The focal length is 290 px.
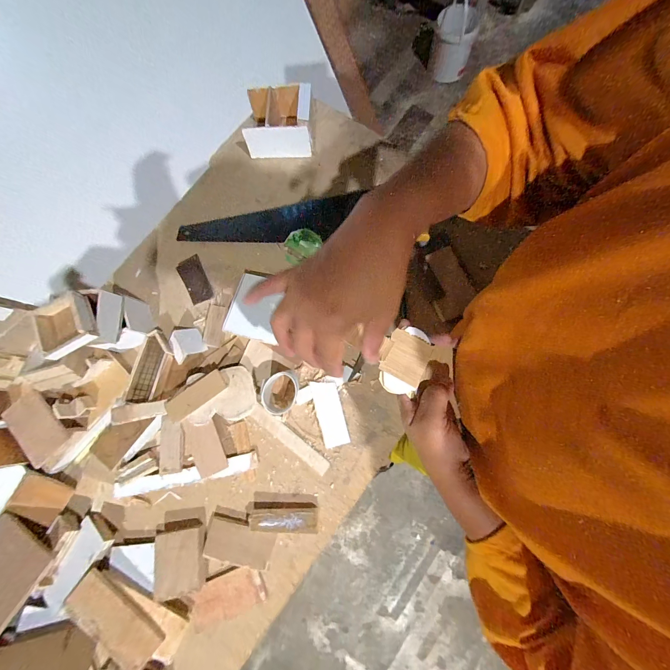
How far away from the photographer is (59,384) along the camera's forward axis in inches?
15.99

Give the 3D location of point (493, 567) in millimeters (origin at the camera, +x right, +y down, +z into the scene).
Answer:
(150, 219, 276)

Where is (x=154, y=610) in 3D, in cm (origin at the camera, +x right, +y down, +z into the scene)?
(-23.0, 35.2, 37.3)

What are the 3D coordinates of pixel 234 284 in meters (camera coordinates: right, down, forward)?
(-0.164, -0.083, 0.475)

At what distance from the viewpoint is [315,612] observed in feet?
3.574

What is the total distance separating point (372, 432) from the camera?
0.418 m

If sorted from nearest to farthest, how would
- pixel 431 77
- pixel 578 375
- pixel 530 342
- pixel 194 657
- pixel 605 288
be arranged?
pixel 605 288
pixel 578 375
pixel 530 342
pixel 194 657
pixel 431 77

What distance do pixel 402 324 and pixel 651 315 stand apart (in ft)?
0.605

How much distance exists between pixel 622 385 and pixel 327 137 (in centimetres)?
54.1

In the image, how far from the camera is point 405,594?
1088 millimetres

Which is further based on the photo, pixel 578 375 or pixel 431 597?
pixel 431 597

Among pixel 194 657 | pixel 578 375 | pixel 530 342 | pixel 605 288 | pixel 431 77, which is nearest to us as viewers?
pixel 605 288

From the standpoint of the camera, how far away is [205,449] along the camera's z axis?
16.39 inches

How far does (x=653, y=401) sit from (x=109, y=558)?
58.8 cm

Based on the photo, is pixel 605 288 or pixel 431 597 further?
pixel 431 597

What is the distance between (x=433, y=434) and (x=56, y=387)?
500 millimetres

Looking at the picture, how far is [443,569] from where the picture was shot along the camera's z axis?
3.588 ft

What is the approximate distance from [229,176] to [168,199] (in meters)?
0.417

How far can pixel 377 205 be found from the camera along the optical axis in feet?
0.772

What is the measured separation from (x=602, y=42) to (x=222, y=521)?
0.607 meters

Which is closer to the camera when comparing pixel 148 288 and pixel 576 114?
pixel 576 114

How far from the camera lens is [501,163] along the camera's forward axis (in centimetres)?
24.6

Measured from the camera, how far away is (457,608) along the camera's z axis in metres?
1.063
